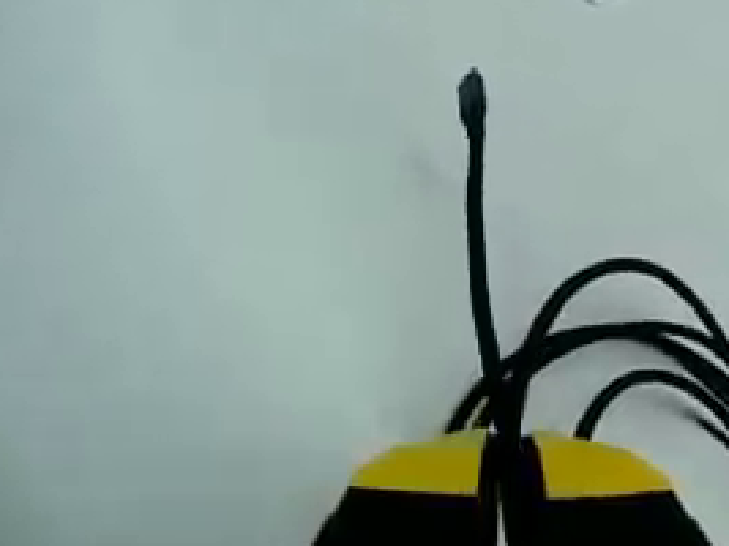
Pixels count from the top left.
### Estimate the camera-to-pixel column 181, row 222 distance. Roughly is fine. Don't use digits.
one hundred eighty-nine millimetres

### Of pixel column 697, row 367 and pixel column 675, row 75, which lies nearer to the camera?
pixel column 697, row 367

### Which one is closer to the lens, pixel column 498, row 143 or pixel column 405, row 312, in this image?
pixel column 405, row 312

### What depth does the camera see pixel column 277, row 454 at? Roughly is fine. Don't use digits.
one hundred sixty millimetres

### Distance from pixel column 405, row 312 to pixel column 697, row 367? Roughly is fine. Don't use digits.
one hundred ten millimetres

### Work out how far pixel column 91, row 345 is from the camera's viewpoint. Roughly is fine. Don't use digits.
one hundred sixty-three millimetres

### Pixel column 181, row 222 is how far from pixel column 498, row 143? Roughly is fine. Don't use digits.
one hundred thirty-two millimetres

